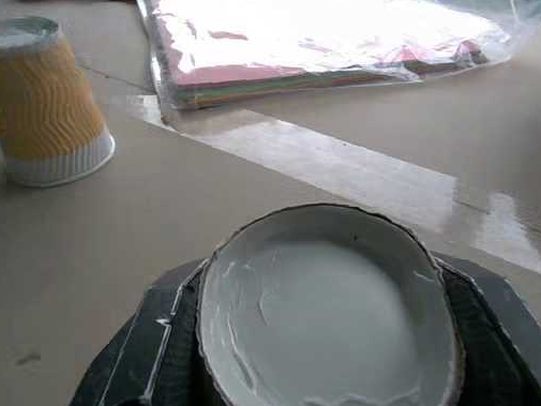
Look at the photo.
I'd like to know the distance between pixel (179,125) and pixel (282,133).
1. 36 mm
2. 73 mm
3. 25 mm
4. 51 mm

2

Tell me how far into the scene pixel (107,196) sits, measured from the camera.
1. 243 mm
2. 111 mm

1

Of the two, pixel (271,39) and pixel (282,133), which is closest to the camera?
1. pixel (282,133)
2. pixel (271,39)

1

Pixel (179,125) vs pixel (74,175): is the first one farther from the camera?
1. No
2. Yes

2

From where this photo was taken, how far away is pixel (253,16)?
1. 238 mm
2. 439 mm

2

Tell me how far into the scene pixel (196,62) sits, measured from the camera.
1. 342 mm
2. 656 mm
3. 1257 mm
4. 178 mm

1

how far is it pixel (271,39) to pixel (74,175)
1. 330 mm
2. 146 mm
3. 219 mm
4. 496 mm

3

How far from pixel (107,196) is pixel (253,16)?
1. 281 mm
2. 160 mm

1

